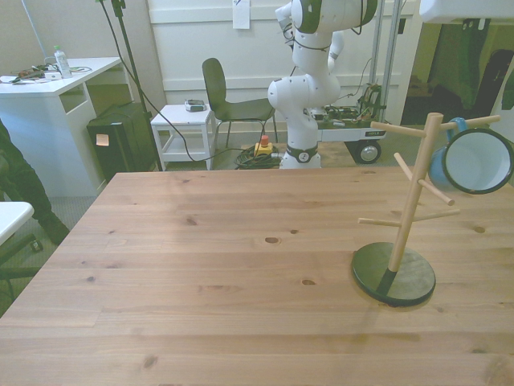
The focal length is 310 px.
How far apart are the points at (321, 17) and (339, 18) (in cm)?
4.7
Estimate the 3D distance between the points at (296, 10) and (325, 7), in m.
0.068
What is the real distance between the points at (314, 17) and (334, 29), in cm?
7.9
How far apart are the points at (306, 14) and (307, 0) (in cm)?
2.9
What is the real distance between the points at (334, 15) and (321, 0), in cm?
4.8
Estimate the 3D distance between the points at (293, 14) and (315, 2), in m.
0.065
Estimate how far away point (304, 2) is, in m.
0.724
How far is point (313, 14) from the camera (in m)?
0.733
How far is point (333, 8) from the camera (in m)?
0.735
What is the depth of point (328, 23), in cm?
76.1
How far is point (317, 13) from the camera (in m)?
0.733
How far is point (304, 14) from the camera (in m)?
0.736
